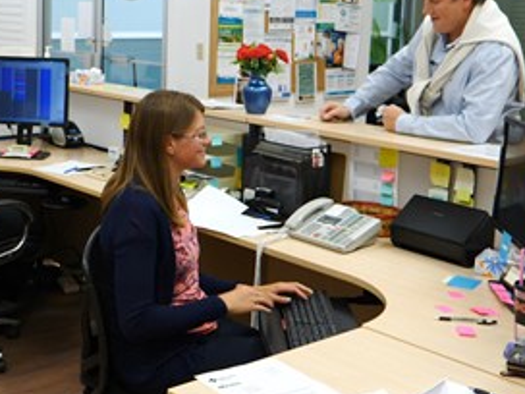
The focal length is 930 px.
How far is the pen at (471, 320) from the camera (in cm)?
226.6
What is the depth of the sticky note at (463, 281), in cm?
257.6
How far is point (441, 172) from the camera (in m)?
2.949
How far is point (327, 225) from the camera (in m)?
2.938
